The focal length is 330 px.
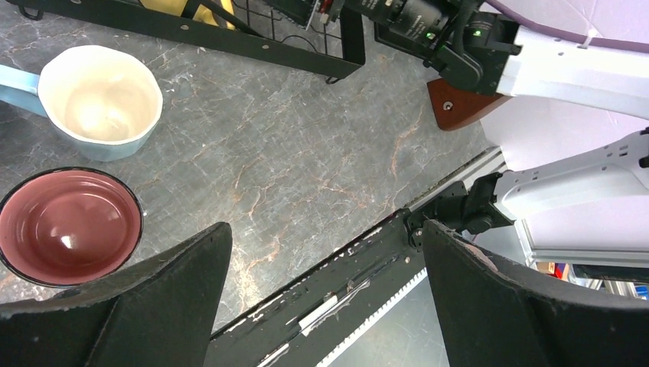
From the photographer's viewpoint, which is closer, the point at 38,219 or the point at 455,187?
the point at 38,219

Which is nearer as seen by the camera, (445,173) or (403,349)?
(403,349)

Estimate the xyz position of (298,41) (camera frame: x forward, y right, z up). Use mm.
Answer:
(513, -48, 223)

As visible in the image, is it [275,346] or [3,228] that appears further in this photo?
[275,346]

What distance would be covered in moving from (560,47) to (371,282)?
0.39 m

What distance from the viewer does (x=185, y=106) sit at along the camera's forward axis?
0.41 meters

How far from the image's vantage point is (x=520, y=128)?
77.2cm

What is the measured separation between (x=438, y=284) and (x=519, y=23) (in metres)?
0.32

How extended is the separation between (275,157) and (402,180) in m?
0.26

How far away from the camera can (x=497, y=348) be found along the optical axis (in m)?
0.08

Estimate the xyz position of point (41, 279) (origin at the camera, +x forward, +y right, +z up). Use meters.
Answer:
(0.223, -0.196, -0.065)

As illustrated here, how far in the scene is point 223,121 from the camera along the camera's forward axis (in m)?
0.43

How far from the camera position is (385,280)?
1.797 feet

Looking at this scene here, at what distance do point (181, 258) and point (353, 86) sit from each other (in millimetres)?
516

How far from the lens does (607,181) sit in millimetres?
385

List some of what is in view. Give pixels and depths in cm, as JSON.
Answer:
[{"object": "pink cup", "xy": [68, 228], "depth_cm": 32.1}, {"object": "light blue cup", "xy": [99, 103], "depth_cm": 34.0}]

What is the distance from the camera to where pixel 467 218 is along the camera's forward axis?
554 mm

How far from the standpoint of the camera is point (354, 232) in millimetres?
531
